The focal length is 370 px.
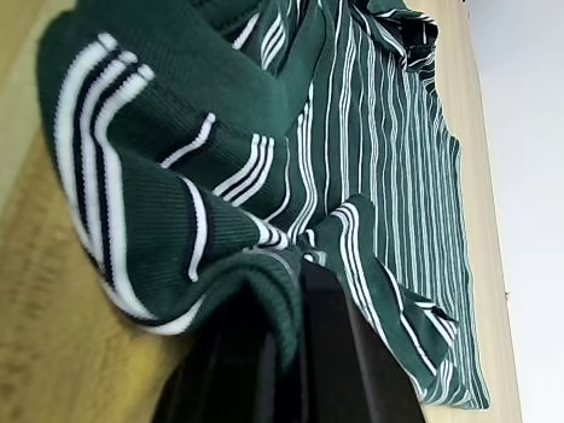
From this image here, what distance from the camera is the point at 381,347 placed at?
0.205 feet

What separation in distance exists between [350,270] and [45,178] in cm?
11.2

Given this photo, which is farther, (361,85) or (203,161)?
(361,85)

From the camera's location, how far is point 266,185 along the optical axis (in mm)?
110

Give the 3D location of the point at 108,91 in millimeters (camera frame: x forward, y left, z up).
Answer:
(73, 33, 23)

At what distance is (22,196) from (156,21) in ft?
0.149

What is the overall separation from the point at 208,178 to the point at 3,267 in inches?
1.74

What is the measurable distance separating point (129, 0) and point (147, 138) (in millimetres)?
28

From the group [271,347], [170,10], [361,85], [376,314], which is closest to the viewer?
[271,347]

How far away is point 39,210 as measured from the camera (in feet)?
0.249

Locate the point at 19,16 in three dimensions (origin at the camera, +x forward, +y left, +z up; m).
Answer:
(0.082, 0.056, 0.042)

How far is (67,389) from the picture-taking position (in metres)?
0.073

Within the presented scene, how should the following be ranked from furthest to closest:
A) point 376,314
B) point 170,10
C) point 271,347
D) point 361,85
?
point 361,85 > point 376,314 > point 170,10 > point 271,347

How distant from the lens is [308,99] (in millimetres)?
170

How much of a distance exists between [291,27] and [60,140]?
119mm

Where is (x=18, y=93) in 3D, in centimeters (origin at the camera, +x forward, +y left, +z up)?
(7.9, 5.4, 2.4)

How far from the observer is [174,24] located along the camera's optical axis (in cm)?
8.4

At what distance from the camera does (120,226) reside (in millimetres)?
70

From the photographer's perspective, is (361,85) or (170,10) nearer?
(170,10)

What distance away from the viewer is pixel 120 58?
2.90 inches

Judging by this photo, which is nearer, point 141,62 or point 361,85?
point 141,62

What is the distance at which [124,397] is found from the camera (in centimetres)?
7.9

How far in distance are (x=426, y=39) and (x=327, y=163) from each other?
0.713 feet
